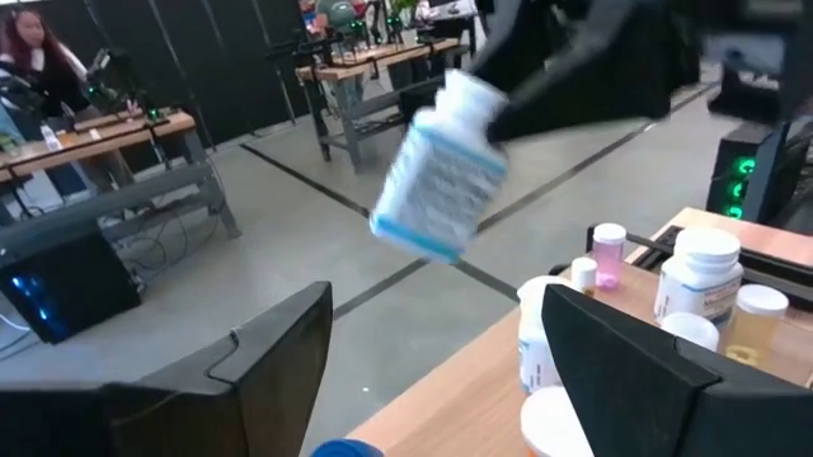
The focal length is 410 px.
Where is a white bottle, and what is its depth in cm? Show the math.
Location: (450, 166)
Opposite edges: (412, 250), (487, 85)
Size in the image = sqrt((487 - 412)^2 + (250 - 85)^2) = 181 px
True size ≈ 8.7 cm
Distance = focal length * true size / size in the image = 410 * 8.7 / 181 = 19.7 cm
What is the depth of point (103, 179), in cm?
279.3
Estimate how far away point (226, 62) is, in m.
4.282
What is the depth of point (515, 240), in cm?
230.9
